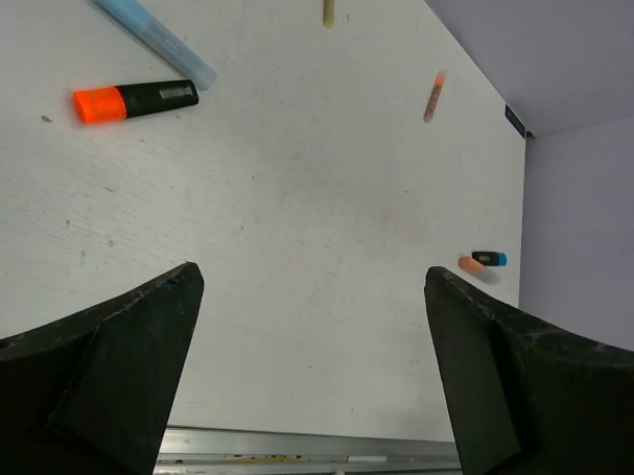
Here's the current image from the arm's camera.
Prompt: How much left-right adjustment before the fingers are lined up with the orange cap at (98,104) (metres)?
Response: Left 0.176 m

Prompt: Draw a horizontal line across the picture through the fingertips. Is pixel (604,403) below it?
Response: Yes

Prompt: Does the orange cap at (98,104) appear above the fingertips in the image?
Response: Yes

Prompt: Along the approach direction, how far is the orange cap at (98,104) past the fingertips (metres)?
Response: 0.196 m

